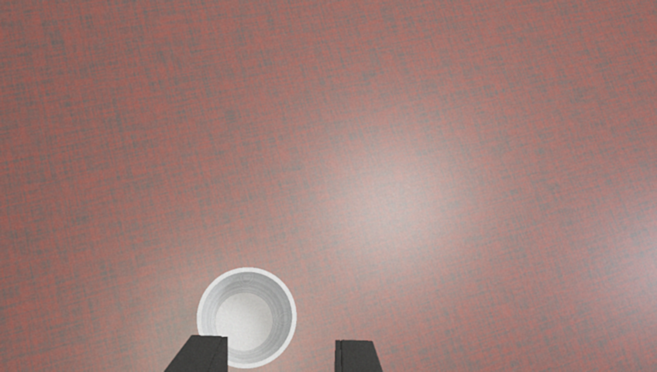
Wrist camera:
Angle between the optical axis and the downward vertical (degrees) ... 19
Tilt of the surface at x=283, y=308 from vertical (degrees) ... 11
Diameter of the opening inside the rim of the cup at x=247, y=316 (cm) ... 4.5
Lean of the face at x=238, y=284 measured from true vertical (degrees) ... 13
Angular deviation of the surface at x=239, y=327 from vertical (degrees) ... 90
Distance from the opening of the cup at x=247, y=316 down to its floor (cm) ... 3.5
